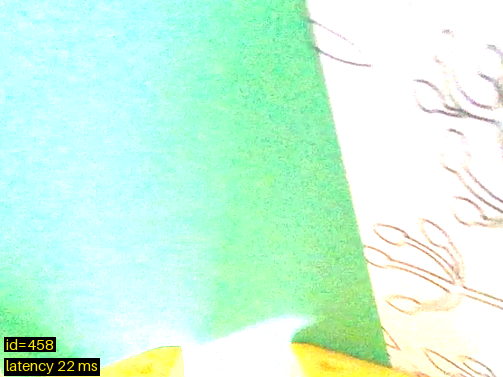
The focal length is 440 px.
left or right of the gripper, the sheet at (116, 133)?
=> Left
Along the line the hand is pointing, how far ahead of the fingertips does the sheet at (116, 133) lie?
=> 0.7 in
